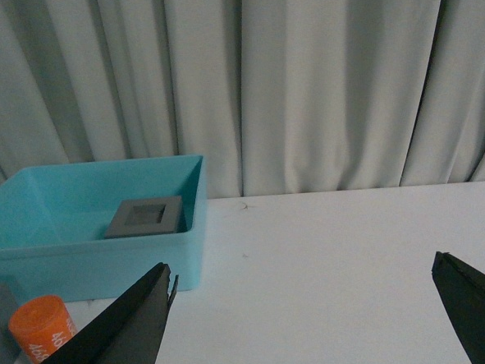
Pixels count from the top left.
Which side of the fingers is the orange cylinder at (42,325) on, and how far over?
Left: 0.213 meters
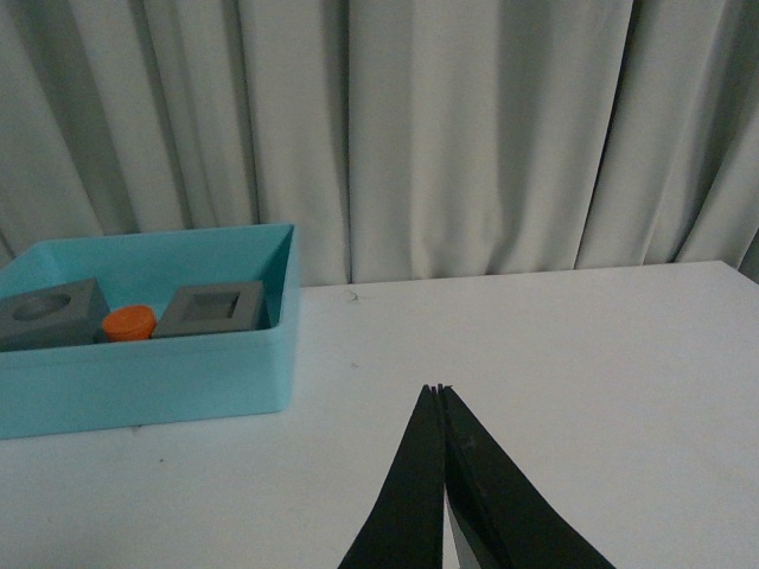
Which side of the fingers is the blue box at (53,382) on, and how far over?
Left: 0.283 meters
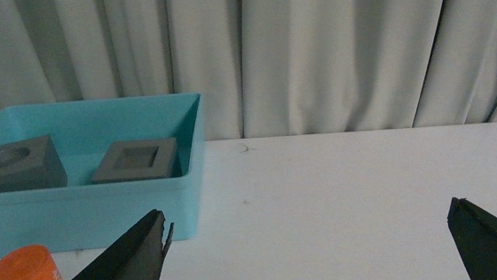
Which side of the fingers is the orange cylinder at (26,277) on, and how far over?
Left: 0.213 meters
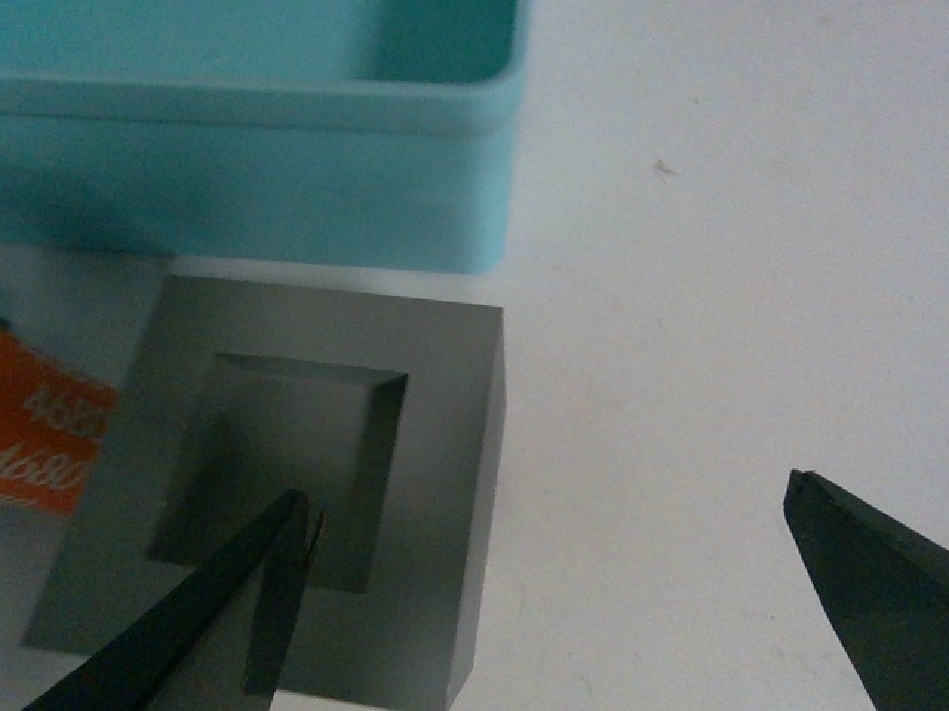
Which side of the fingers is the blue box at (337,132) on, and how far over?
Left: 0.044 meters
